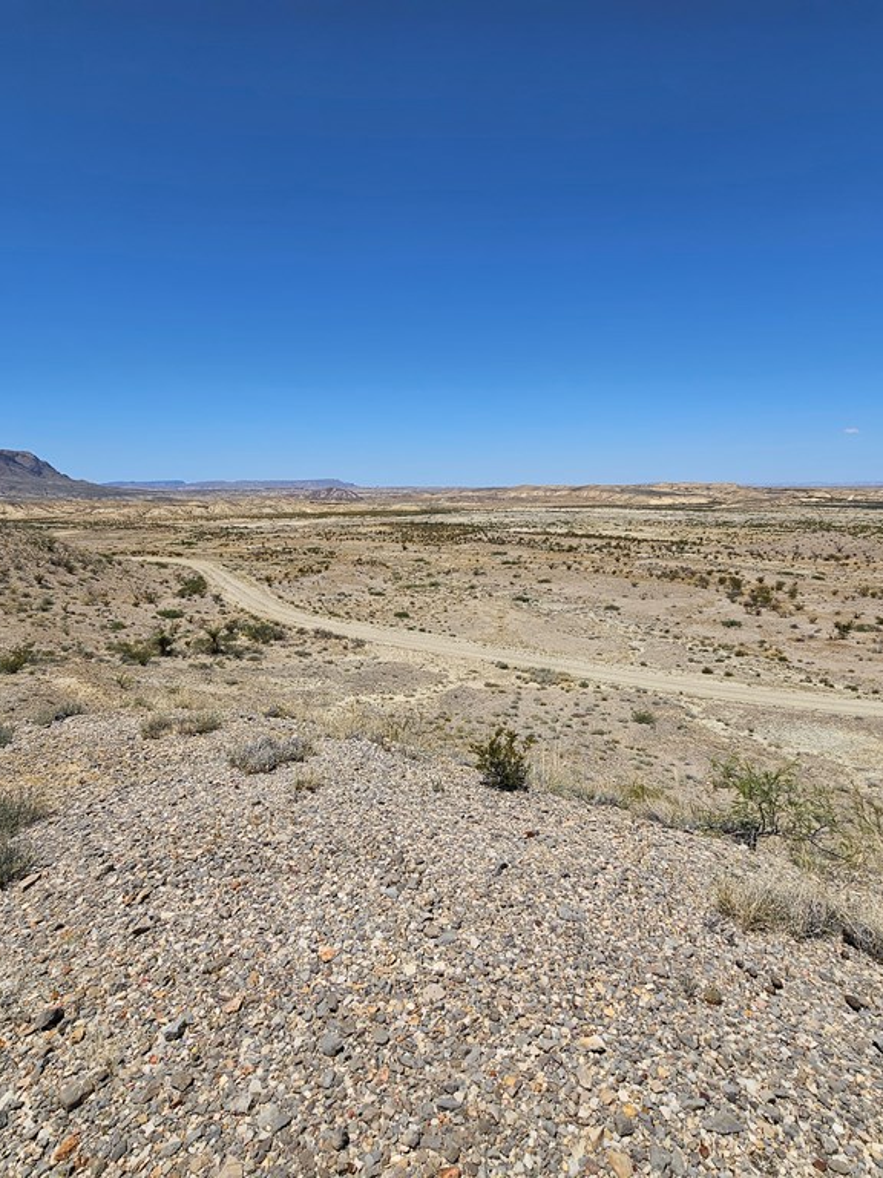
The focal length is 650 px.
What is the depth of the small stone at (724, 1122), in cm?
467.6
